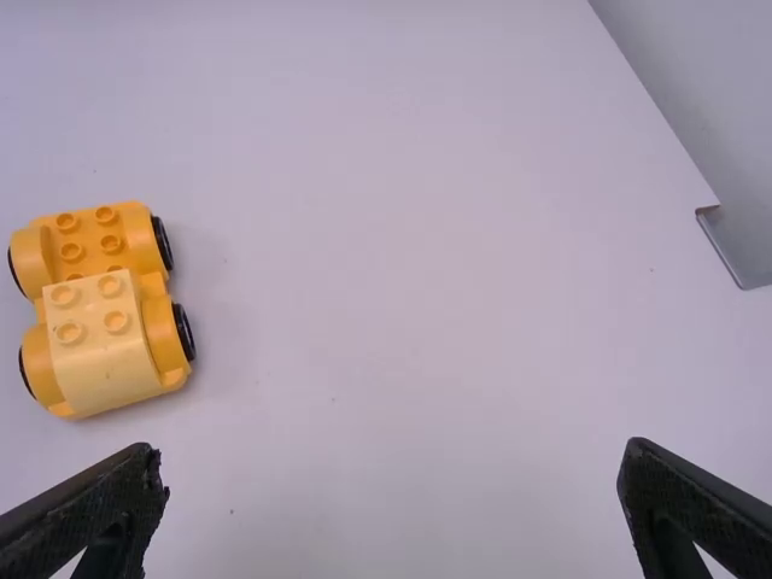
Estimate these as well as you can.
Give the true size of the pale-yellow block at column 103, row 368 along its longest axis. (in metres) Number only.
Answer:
0.052
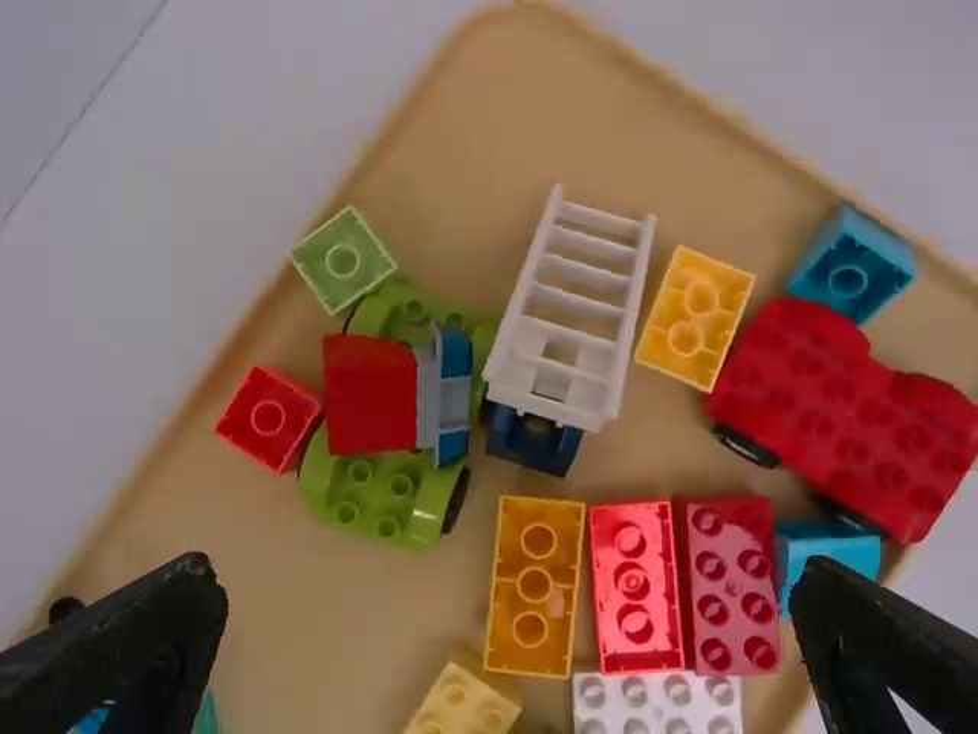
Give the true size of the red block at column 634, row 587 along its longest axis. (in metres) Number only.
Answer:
0.065
